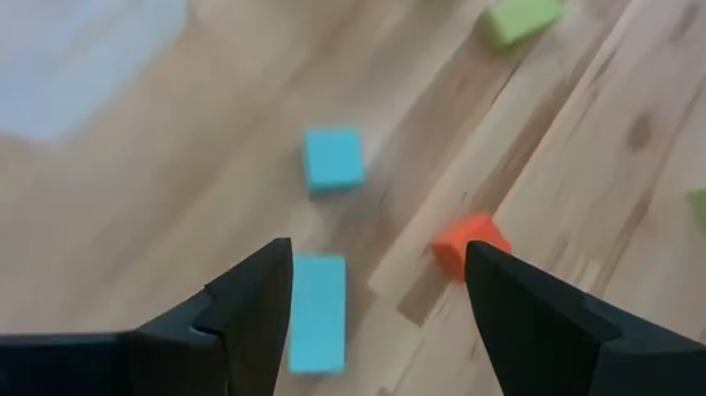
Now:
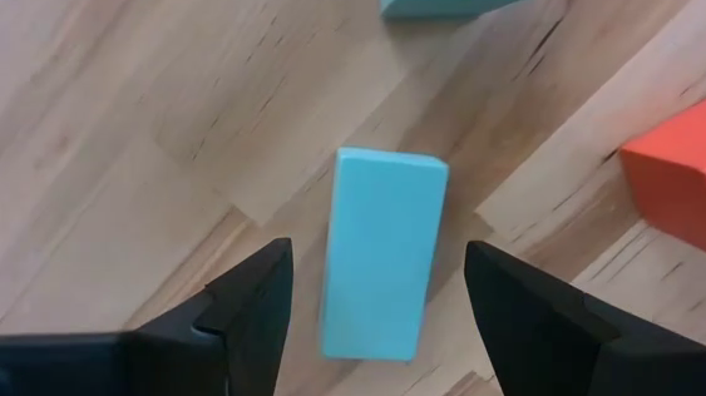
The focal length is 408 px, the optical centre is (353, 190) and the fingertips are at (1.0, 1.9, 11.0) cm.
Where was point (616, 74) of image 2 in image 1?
[419, 209]
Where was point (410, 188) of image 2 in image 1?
[329, 270]
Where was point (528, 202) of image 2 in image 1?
[391, 277]
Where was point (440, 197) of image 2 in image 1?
[344, 276]
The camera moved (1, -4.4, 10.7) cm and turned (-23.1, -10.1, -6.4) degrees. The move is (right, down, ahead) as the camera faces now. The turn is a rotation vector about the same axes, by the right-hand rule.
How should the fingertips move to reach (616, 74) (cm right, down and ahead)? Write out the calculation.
Match in image 1: (419, 209)
Lens distortion: small
Corrected for the turn = (419, 209) rotated by (23.1, 10.1, 6.4) degrees = (511, 48)
Parallax in x = 511 - 616 = -105 px
Pixels from centre = 511 - 353 = 158 px
Depth = (focal length · move right - pixels from centre · move ahead) / parallax = (408 · 1 - 158 · 10.7) / (-105) = (408 - 1690.6) / (-105) = -1282.6 / (-105) = 12.2 cm
Right of the camera = (x - centre x) · depth / focal length = (616 - 353) · 12.2 / 408 = 7.9 cm
Down from the camera = (y - centre y) · depth / focal length = (74 - 190) · 12.2 / 408 = -3.5 cm
Offset = (right, down, depth) - fingertips = (7.9, -3.5, 12.2) - (1.0, 1.9, 11.0) = (6.9, -5.4, 1.2) cm
Between the fingers? no
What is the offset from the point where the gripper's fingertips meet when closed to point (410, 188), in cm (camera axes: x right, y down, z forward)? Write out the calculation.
Match in image 1: (329, 270)
Lens distortion: small
Corrected for the turn = (329, 270) rotated by (23.1, 10.1, 6.4) degrees = (403, 104)
Parallax in y = 104 - 188 = -84 px
Pixels from centre = 104 - 190 = -86 px
Depth = (focal length · move down - pixels from centre · move ahead) / parallax = (408 · (-4.4) - (-86) · 10.7) / (-84) = (-1795.2 - (-920.2)) / (-84) = -875 / (-84) = 10.4 cm
Right of the camera = (x - centre x) · depth / focal length = (410 - 353) · 10.4 / 408 = 1.5 cm
Down from the camera = (y - centre y) · depth / focal length = (188 - 190) · 10.4 / 408 = -0.1 cm
Offset = (right, down, depth) - fingertips = (1.5, -0.1, 10.4) - (1.0, 1.9, 11.0) = (0.5, -2.0, -0.6) cm
Between the fingers? no
